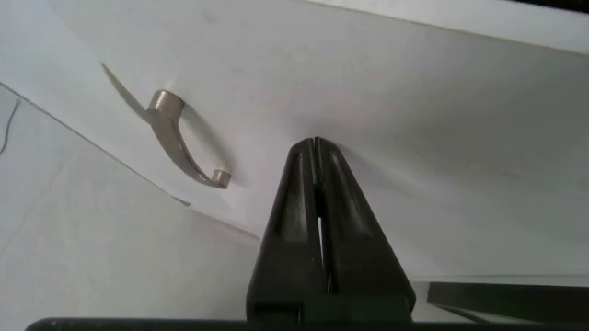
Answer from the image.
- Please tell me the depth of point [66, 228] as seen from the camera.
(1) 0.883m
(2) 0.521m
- (1)
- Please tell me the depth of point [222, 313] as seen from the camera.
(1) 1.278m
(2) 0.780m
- (2)
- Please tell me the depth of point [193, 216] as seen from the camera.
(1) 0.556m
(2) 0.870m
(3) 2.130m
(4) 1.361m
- (2)
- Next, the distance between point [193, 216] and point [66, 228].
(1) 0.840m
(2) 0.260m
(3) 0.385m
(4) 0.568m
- (3)
